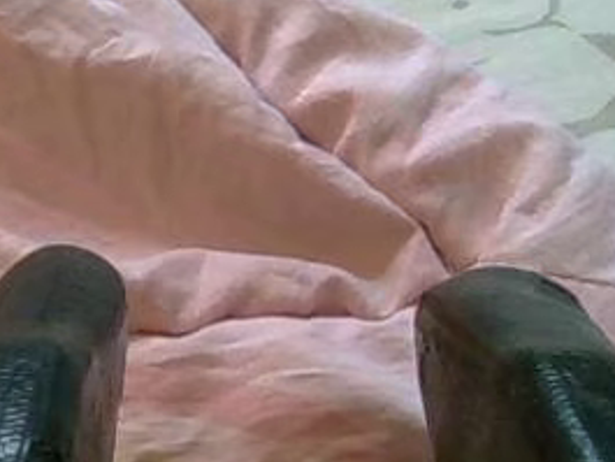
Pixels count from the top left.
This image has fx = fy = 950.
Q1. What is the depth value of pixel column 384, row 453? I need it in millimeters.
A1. 191

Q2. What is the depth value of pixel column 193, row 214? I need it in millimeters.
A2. 222

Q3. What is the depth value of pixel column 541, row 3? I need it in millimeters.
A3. 283

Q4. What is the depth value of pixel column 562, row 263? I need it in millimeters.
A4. 203

